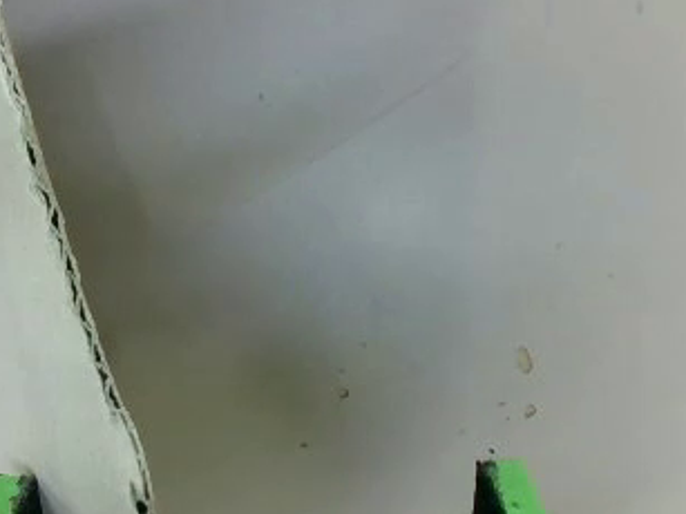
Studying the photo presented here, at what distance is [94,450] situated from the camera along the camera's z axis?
0.356 feet

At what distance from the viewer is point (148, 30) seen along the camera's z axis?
0.300m

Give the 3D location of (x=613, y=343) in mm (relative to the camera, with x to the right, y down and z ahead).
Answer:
(118, 37, 339)

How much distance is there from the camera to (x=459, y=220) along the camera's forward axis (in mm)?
324

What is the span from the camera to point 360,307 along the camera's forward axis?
0.318m

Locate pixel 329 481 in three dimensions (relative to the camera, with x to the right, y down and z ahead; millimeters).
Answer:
(-4, 90, 319)

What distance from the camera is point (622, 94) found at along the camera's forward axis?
33.6cm

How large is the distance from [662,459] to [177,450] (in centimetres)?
21.7

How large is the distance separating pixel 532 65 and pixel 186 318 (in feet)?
0.575

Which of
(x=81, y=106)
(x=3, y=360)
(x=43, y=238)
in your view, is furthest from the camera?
(x=81, y=106)

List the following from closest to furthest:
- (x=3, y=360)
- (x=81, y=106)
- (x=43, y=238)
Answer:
(x=43, y=238)
(x=3, y=360)
(x=81, y=106)

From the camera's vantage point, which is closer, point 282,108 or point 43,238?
point 43,238

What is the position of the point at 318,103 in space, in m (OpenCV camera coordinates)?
(-0.009, -0.060, 0.312)

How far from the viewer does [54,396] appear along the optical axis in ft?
0.379

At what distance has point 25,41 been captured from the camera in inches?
11.48

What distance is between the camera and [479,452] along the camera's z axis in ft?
1.082

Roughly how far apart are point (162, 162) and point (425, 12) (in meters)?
0.122

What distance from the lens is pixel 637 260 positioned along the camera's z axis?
34.0 cm

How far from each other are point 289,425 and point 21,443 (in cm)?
18.7

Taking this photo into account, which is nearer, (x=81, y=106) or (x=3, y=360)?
(x=3, y=360)

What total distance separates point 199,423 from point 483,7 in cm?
20.4

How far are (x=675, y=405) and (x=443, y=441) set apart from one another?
0.372 ft
